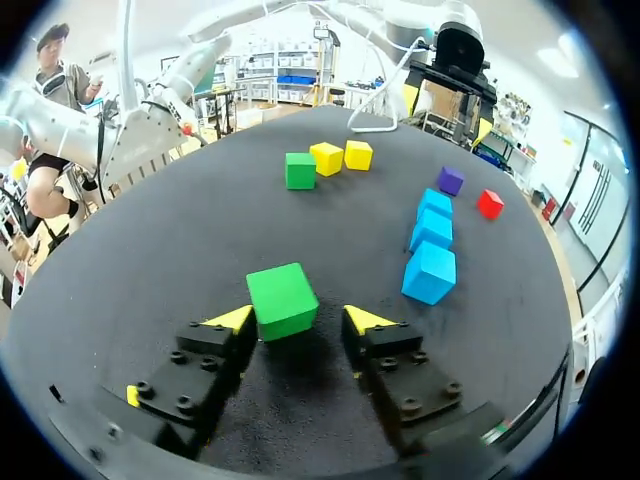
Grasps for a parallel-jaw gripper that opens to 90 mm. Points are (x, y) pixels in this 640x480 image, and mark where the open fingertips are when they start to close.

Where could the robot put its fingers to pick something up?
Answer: [[275, 177], [323, 177]]

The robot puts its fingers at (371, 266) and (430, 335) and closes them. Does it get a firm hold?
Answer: No

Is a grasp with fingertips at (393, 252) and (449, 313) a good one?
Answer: Yes

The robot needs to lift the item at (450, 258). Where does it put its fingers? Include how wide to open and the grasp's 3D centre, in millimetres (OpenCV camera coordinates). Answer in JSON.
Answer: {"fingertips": [[394, 267], [451, 290]], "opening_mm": 52, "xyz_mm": [89, 36, 138]}

